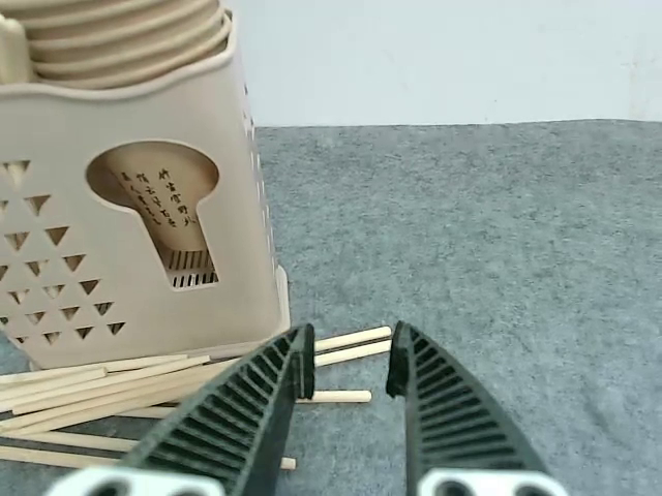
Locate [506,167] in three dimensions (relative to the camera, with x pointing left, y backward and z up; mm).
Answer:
(-136, -388, 67)

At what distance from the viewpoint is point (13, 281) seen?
0.205 meters

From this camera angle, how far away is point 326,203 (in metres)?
0.364

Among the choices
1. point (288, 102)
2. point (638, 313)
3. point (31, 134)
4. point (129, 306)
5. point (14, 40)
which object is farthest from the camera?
point (288, 102)

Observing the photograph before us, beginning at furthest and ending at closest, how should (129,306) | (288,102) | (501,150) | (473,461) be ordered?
(288,102) > (501,150) > (129,306) > (473,461)

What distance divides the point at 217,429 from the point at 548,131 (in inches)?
16.77

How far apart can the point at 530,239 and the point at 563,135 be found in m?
0.158

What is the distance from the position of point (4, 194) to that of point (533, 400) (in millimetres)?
246

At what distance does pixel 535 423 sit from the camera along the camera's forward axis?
0.220 metres

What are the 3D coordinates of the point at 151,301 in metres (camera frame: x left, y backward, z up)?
(0.092, -0.226, -0.025)

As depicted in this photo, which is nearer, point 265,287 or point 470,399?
point 470,399

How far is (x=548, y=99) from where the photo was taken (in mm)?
432

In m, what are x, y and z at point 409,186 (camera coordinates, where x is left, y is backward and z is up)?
(-0.053, -0.375, 0.050)

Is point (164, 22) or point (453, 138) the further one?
point (453, 138)

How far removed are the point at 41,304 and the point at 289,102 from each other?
304mm

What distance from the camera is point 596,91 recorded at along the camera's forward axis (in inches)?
16.67

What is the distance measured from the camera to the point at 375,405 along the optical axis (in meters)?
0.231

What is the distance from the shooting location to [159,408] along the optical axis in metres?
0.233

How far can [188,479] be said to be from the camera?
0.075 meters

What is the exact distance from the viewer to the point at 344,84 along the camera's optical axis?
17.26 inches

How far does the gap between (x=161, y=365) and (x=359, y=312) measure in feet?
0.368

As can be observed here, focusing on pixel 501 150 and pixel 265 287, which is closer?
pixel 265 287

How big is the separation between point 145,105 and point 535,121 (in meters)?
0.386
